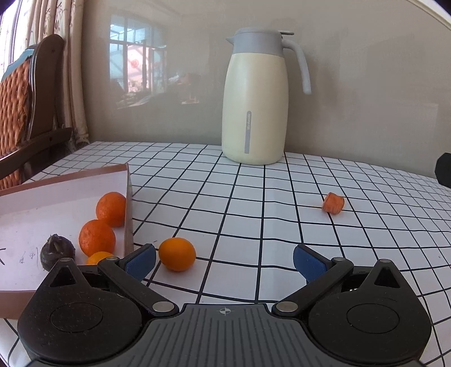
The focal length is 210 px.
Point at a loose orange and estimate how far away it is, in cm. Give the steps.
Location: (177, 253)
Edges: (177, 237), (177, 272)
Apparent size = 272 - 237 = 35 px
True size ≈ 3.1 cm
Distance = focal length * true size / apparent size = 210 * 3.1 / 35 = 18.6 cm
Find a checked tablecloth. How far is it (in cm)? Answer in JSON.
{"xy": [281, 225], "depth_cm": 24.4}
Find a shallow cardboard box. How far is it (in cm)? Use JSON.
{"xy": [56, 198], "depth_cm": 25.0}
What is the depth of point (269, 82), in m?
0.33
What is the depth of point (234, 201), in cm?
29.0
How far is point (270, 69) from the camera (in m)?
0.32
